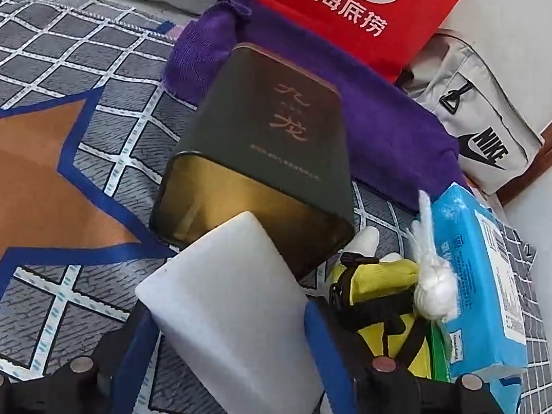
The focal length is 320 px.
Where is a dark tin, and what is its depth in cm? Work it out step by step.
Location: (262, 158)
Endpoints: (186, 131), (353, 213)
Size in the image = sqrt((353 - 186)**2 + (213 - 131)**2) = 186 px
Actual size ~ 7.5 cm
Depth = focal length * actual size / size in the image = 320 * 7.5 / 186 = 12.9 cm
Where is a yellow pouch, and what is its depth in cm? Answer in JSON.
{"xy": [375, 292], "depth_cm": 12.6}
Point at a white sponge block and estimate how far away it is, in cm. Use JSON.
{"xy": [232, 328], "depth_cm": 9.8}
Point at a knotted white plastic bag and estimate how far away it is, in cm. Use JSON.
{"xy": [435, 271], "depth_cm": 12.3}
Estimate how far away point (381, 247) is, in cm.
22.1
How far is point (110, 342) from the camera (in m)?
0.083
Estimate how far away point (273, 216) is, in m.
0.126
